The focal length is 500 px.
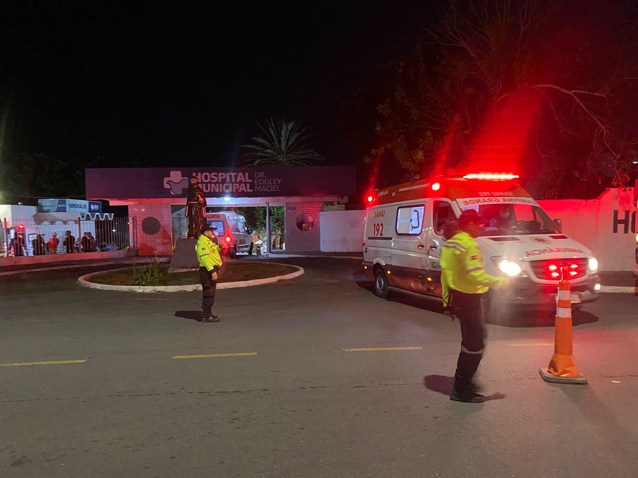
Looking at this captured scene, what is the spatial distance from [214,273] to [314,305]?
263 centimetres

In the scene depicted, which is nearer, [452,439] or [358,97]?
[452,439]

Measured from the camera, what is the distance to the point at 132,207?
26.5m

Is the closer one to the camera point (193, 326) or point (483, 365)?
point (483, 365)

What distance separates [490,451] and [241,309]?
6.97 metres

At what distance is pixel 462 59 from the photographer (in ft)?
54.6

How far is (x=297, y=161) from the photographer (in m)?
36.2

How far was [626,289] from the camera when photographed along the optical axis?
452 inches

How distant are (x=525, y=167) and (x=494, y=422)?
15.9m

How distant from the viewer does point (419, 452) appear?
369cm

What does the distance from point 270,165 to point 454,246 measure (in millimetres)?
32645

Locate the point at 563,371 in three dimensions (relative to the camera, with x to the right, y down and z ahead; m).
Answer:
(2.52, 1.37, 5.13)

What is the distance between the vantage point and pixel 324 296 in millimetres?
11594

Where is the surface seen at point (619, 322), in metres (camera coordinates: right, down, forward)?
(4.89, 1.36, 8.11)

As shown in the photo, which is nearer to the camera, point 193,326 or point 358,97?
point 193,326

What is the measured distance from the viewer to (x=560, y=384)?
5.11 m

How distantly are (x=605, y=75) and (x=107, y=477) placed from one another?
58.6ft

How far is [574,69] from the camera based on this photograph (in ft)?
52.2

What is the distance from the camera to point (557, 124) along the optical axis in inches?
679

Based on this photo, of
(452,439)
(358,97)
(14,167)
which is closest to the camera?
(452,439)

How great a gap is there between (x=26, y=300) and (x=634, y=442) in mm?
12577

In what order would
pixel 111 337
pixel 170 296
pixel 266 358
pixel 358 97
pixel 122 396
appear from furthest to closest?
pixel 358 97 > pixel 170 296 > pixel 111 337 > pixel 266 358 > pixel 122 396

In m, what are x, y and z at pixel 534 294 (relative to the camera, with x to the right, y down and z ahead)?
(3.20, 0.83, 7.39)
